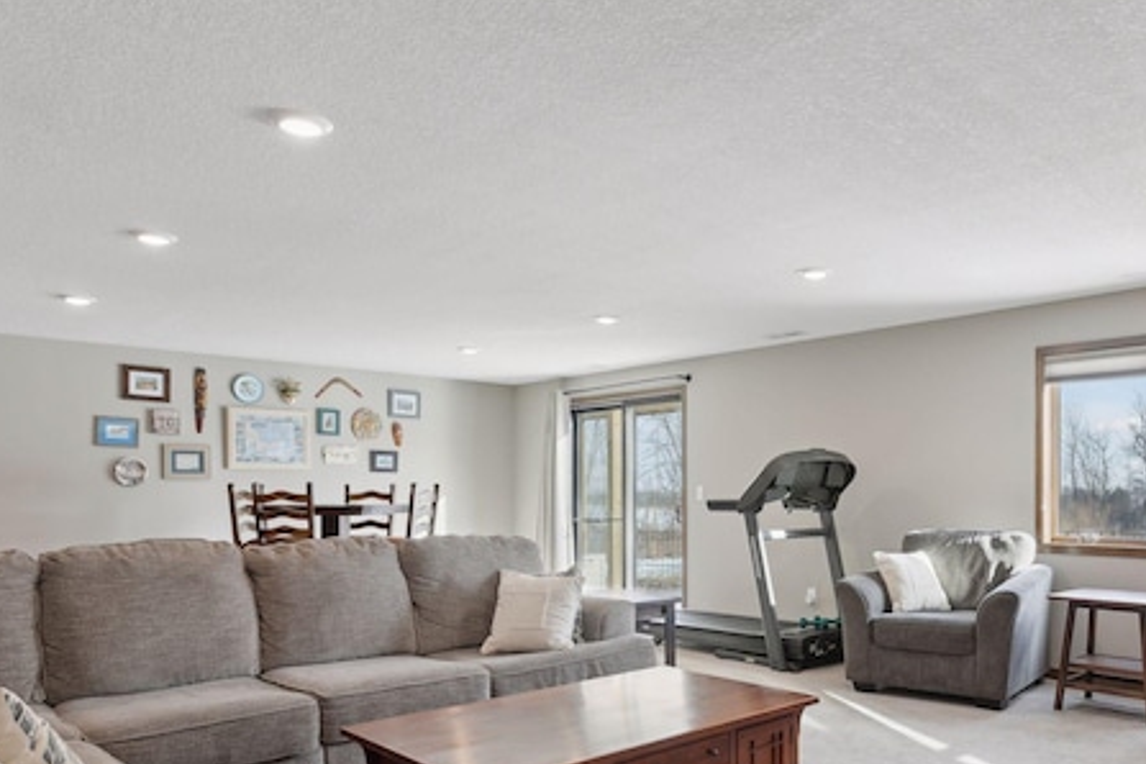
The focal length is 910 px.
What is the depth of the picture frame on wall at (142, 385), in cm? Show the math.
Edge pixels: (119, 383), (171, 383)
True span ≈ 39.7 cm
Apparent span = 171 - 119 = 52 px
Depth = focal length · true span / apparent span = 910 · 39.7 / 52 = 694.8 cm
